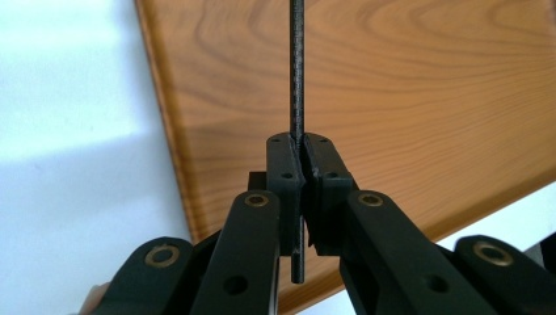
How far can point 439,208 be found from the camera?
19.4 cm

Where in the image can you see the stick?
(298,79)

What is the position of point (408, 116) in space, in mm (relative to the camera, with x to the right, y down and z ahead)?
(87, -28, 188)

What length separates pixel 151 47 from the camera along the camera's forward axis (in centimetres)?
12.2

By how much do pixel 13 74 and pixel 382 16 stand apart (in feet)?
0.65

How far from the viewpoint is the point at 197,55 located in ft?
0.45

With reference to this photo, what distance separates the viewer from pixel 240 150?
0.462ft

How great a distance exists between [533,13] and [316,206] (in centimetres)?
32.7

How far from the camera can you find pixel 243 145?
0.14 m

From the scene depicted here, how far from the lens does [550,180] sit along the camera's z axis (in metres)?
0.25

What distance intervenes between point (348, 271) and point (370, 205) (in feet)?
0.06

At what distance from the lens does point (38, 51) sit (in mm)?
112

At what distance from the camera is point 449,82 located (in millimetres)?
208

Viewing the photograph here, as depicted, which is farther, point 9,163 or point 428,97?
point 428,97

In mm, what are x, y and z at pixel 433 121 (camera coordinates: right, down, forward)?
(108, -25, 198)

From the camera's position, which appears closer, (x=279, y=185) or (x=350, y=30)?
(x=279, y=185)

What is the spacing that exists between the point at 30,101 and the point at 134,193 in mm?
52
